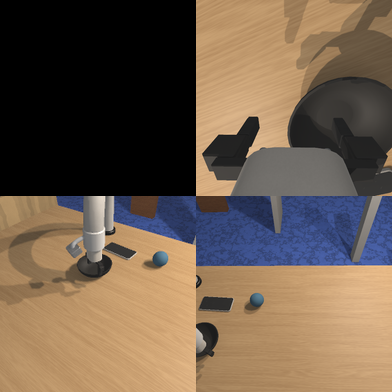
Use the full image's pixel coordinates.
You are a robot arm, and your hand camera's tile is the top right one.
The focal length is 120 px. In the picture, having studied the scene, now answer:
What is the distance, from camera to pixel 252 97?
18.8 cm

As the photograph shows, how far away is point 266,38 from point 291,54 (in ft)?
0.12

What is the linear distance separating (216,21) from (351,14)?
166 millimetres

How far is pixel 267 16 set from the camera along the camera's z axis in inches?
5.83

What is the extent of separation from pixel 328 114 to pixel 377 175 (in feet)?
0.60

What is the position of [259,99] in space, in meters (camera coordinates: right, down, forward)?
(-0.054, 0.002, 0.190)

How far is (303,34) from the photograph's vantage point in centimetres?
15.5

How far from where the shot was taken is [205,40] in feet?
0.52

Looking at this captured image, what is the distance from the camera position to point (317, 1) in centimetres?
14.2

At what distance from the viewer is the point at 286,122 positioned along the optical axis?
0.675ft

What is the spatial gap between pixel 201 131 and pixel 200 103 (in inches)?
2.19

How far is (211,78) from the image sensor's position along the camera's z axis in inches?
7.00

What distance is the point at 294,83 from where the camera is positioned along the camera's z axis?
0.589 feet

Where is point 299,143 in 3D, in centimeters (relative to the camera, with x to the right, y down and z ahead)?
(0.9, 7.1, 18.7)

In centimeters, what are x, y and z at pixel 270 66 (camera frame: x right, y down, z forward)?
(-3.2, -4.4, 17.1)

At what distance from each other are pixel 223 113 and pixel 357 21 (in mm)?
235

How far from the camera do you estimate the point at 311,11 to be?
0.15 metres
